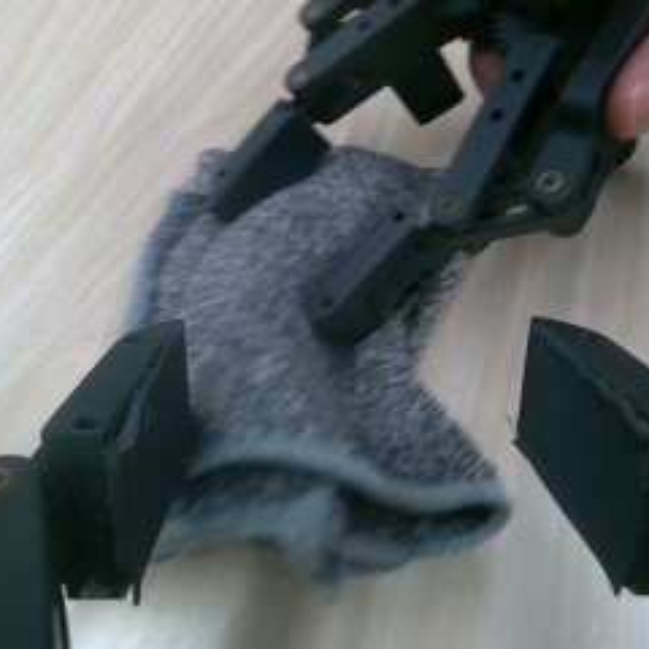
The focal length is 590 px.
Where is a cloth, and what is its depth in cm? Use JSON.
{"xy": [323, 393], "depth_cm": 12.9}
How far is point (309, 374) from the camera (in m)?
0.133
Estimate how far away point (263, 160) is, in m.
0.173
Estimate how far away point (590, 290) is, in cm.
19.7
